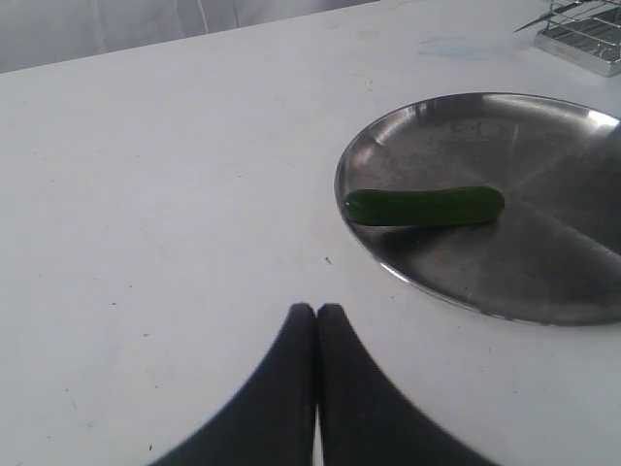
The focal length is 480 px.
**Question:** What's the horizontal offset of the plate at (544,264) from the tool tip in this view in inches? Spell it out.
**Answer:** right: six inches

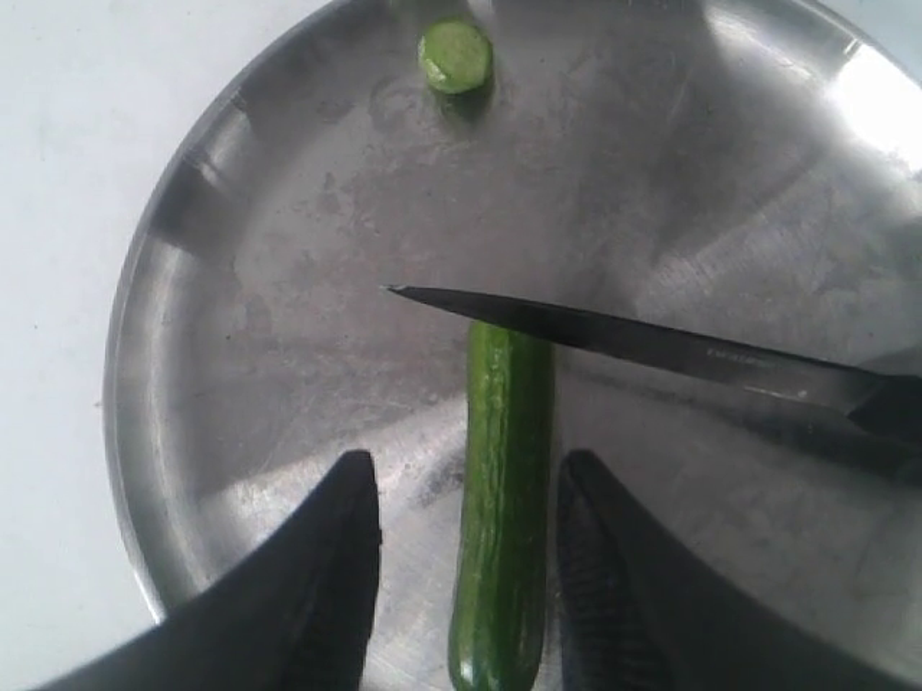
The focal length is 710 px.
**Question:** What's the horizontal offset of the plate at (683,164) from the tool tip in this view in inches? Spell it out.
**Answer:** right: three inches

